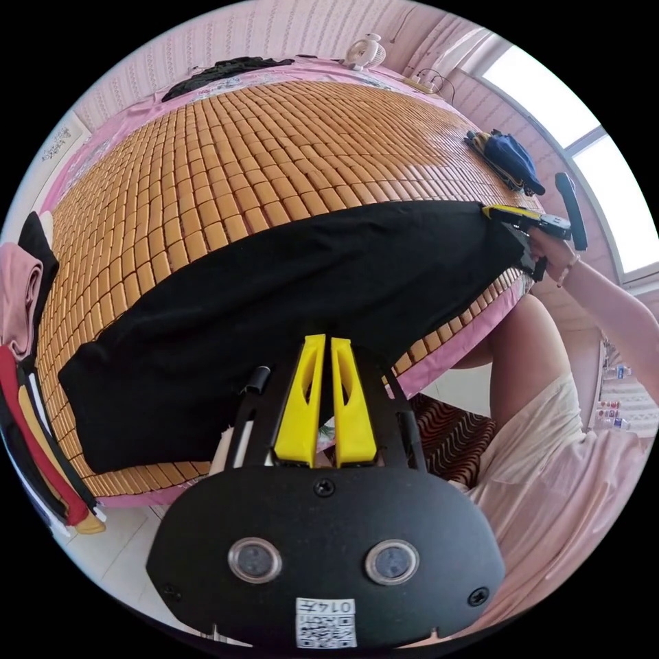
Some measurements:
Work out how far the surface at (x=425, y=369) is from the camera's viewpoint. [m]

Around 0.236 meters

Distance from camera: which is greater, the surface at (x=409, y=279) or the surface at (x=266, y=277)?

The surface at (x=409, y=279)

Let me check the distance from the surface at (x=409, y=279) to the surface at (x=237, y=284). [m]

Around 0.196 meters

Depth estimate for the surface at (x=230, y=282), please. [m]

Around 0.174 meters

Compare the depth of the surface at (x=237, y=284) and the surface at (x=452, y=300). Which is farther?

The surface at (x=452, y=300)

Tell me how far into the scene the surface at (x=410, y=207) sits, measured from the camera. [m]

Around 0.236 meters

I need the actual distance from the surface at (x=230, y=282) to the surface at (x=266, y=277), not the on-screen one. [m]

Around 0.037 meters

